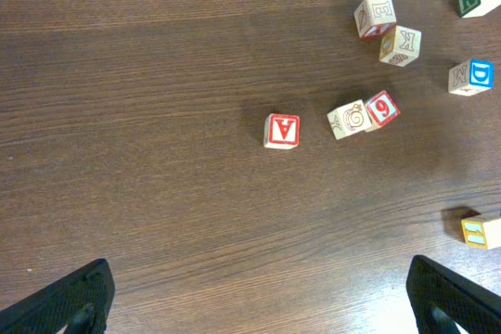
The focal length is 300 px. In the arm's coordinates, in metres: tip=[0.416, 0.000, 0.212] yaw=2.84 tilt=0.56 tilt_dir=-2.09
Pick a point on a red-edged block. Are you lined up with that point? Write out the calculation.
Red-edged block: pixel (283, 124)
Spot straight below the gripper: (233, 219)
Error right in the image ≈ 0.046 m
Error up in the image ≈ 0.094 m
Image right, in the arm's axes = (cos(yaw), sin(yaw)) = (cos(2.84), sin(2.84)) = (-0.955, 0.297)
Image up, in the arm's axes = (-sin(yaw), cos(yaw)) = (-0.297, -0.955)
Move = error right · image right + error up · image up = 0.046 · (-0.955, 0.297) + 0.094 · (-0.297, -0.955) = (-0.072, -0.076) m
New position = tip + move = (0.416, 0.000) + (-0.072, -0.076) = (0.344, -0.076) m
Length of the move = √((-0.072)² + (-0.076)²) = 0.105 m
Lined up (within 0.02 m)? 0.105 ≥ 0.02, so no
